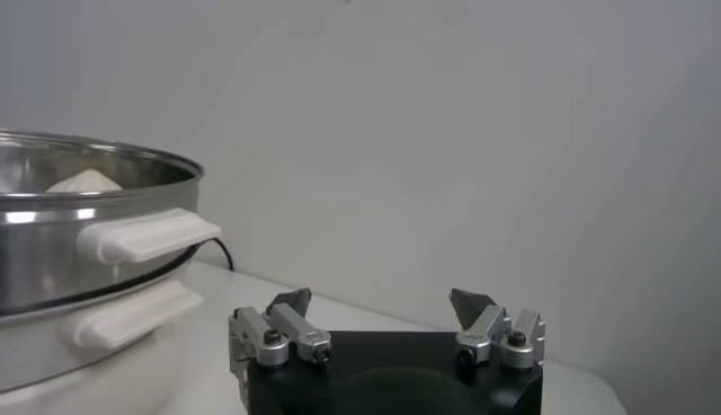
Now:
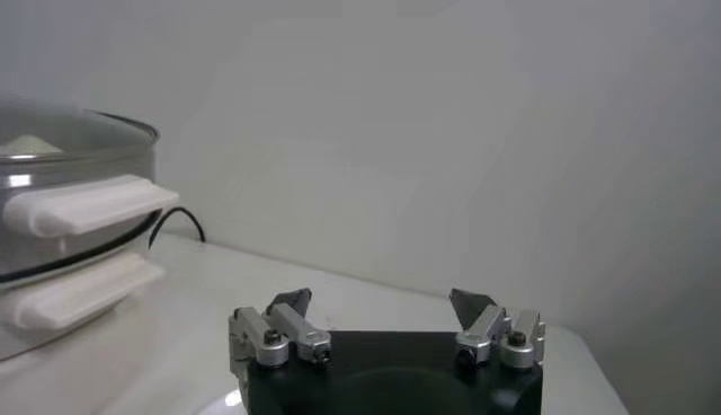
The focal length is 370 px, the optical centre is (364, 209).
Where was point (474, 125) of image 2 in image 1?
[498, 165]
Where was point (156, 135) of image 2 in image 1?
[200, 173]
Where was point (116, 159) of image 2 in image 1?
[168, 194]
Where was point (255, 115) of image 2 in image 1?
[287, 152]
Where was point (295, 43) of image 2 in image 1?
[328, 87]
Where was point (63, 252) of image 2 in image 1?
[116, 278]
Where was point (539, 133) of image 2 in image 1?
[562, 174]
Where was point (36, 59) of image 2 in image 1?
[96, 99]
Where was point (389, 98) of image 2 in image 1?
[414, 139]
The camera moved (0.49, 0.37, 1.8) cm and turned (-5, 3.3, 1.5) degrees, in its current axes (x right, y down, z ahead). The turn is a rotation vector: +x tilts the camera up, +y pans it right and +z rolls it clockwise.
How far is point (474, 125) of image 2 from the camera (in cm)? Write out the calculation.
In image 1: (498, 165)
Lens distortion: small
Without the rotation = (498, 165) rotated by (5, -3.3, -1.5) degrees = (475, 130)
Parallax in y = 130 - 125 = 5 px, too small to triangulate
Depth by eye ≈ 50.2 cm
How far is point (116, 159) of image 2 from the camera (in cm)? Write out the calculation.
In image 1: (168, 194)
Lens distortion: small
Without the rotation = (168, 194) rotated by (5, -3.3, -1.5) degrees = (138, 166)
Parallax in x = 138 - 116 = 22 px
Pixels from centre = 138 - 364 = -226 px
Depth = (focal length * move right - pixels from centre * move ahead) / parallax = (370 * 0.49 - (-226) * 1.8) / 22 = (181.3 - (-406.8)) / 22 = 588.1 / 22 = 26.7 cm
